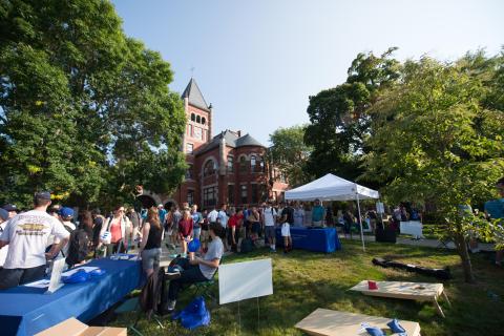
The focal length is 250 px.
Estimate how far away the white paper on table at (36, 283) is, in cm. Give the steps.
Edge pixels: (23, 285), (48, 285)
Physical size ~ 36.1 cm
Apparent size = 48 - 23 = 25 px
Distance from the camera = focal length * physical size / apparent size = 250 * 36.1 / 25 = 361.0 cm
